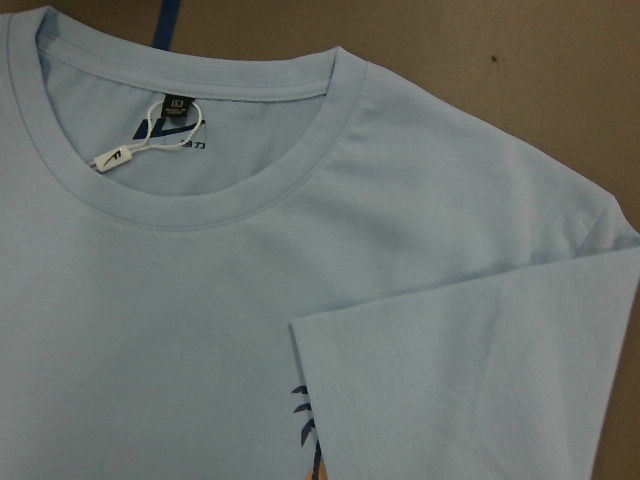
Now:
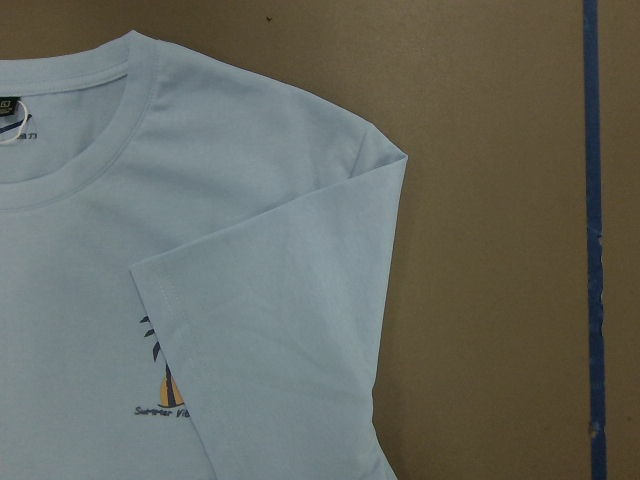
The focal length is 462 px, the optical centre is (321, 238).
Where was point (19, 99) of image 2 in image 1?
[194, 101]
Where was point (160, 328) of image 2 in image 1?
[319, 405]
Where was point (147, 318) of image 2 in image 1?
[303, 389]
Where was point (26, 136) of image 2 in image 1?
[192, 144]
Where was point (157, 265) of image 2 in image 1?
[325, 325]
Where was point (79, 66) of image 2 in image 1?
[270, 75]
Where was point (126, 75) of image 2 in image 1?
[323, 94]
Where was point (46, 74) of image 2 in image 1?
[231, 78]
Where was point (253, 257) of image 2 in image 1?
[445, 335]
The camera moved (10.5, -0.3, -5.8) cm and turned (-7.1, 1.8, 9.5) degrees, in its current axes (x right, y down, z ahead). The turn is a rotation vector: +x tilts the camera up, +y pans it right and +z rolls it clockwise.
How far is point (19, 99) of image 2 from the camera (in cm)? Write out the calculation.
In image 1: (194, 101)
Lens distortion: small
Without the rotation = (194, 101) rotated by (7.1, -1.8, -9.5) degrees = (145, 60)
Shift in x = 145 − 19 = 126 px
Pixels from centre = 145 − 321 = -176 px
Depth = (focal length × move right − pixels from centre × move ahead) / shift = (462 × 10.5 − (-176) × (-5.8)) / 126 = (4851 − 1020.8) / 126 = 3830.2 / 126 = 30.4 cm
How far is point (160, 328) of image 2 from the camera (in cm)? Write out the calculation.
In image 1: (319, 405)
Lens distortion: small
Without the rotation = (319, 405) rotated by (7.1, -1.8, -9.5) degrees = (327, 342)
Shift in x = 327 − 160 = 167 px
Pixels from centre = 327 − 321 = 6 px
Depth = (focal length × move right − pixels from centre × move ahead) / shift = (462 × 10.5 − 6 × (-5.8)) / 167 = (4851 − (-34.8)) / 167 = 4885.8 / 167 = 29.3 cm
